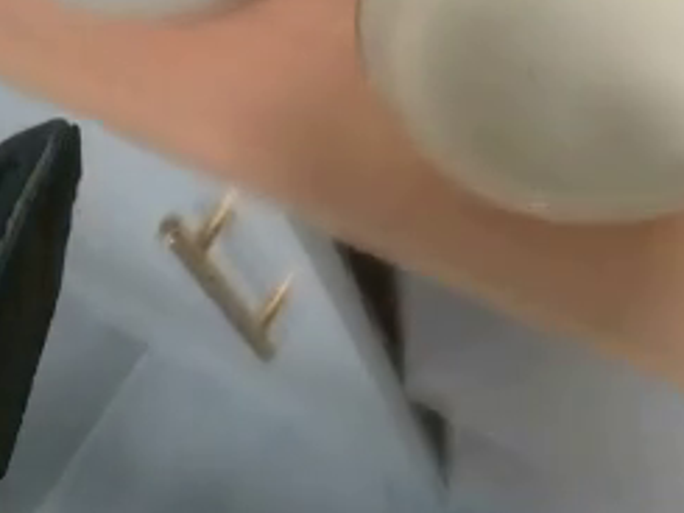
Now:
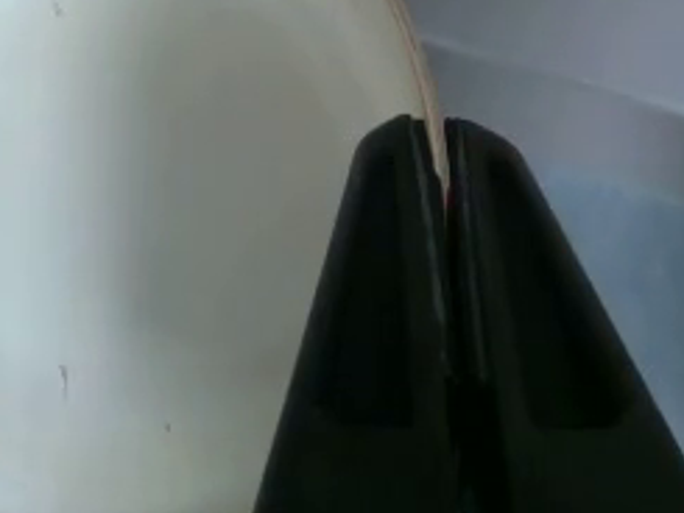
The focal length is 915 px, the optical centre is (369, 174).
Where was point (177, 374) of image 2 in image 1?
out of view
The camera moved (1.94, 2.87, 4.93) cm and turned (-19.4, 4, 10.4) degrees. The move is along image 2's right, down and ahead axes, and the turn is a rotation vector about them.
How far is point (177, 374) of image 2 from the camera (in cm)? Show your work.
In image 1: out of view, so can't triangulate
Depth ≈ 16.0 cm
